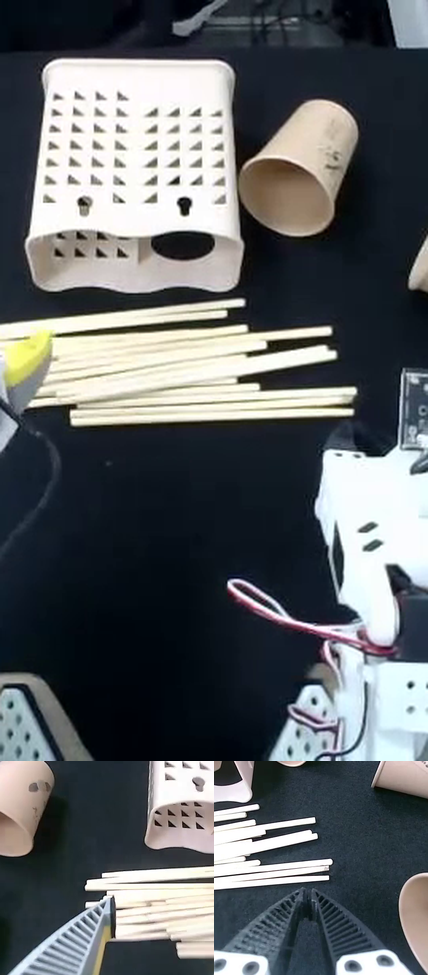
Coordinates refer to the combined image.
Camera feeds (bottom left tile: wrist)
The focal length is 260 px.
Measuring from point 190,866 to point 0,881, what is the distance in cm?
18.8

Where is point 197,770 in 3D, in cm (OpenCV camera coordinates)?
(7.5, -8.0, 20.6)

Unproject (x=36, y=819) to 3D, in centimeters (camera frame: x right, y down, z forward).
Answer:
(-6.6, -4.5, 24.7)

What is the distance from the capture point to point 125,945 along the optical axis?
0.228 m

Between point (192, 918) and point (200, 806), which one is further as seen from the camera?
point (200, 806)

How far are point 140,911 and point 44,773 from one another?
165 millimetres

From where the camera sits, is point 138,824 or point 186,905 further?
point 138,824

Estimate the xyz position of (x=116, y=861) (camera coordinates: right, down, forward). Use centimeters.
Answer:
(0.9, -0.7, 26.3)

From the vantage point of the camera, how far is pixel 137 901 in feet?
0.780

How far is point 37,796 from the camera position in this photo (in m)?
0.248

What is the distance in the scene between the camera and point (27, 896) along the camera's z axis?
0.250 metres

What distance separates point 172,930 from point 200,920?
2.8 cm

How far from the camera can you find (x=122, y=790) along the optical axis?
0.303m

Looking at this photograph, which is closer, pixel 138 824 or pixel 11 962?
pixel 11 962

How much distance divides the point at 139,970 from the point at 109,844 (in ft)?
0.412

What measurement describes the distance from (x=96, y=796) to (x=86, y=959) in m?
0.239

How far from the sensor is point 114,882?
9.83 inches

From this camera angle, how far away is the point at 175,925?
0.763 ft

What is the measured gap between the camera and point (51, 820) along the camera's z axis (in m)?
0.286

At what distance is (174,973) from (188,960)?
0.017 metres

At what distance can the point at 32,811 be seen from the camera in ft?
0.785
